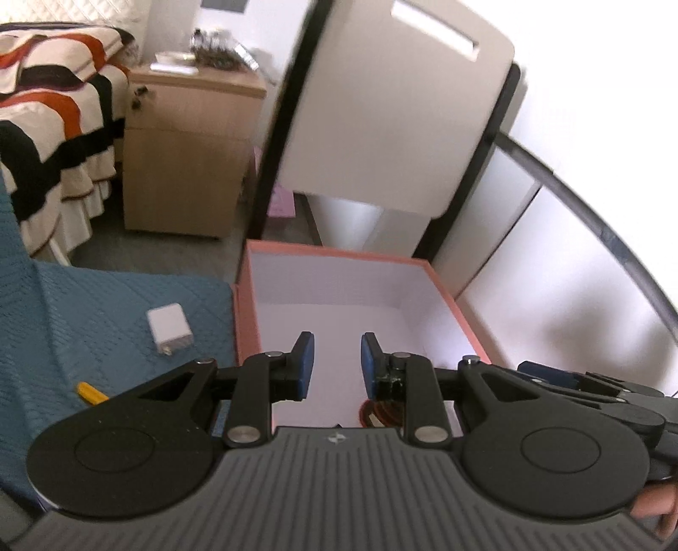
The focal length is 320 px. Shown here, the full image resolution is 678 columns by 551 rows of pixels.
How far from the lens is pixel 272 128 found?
350 millimetres

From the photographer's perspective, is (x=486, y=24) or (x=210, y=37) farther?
(x=210, y=37)

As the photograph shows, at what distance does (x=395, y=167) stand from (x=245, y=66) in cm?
79.1

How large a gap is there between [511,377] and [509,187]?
443 mm

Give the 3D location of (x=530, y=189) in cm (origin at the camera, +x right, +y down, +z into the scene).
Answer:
(28.6, -11.4, 40.2)

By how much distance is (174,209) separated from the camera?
3.135 ft

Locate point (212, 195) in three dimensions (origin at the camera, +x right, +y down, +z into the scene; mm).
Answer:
(-411, -230, 964)

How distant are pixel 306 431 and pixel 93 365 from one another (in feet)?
1.30

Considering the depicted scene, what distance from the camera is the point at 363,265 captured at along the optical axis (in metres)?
0.49

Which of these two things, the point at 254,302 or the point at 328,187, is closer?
the point at 254,302

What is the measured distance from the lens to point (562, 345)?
34.8cm

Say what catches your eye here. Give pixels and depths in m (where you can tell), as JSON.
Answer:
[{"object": "black-framed white panel", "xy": [382, 110], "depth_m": 0.379}, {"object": "pink box", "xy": [339, 253], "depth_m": 0.466}, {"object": "figurine", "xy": [377, 418], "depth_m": 0.380}, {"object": "wooden nightstand", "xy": [187, 157], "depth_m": 0.844}, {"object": "white charger plug", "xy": [170, 329], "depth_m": 0.358}, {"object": "striped bed", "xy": [43, 140]}]

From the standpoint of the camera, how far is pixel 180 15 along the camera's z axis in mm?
789

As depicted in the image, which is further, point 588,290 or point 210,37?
point 210,37

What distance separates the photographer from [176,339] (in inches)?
13.96

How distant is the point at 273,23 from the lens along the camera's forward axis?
94.7 centimetres

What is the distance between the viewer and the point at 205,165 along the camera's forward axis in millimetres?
883

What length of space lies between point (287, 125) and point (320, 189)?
0.11 m
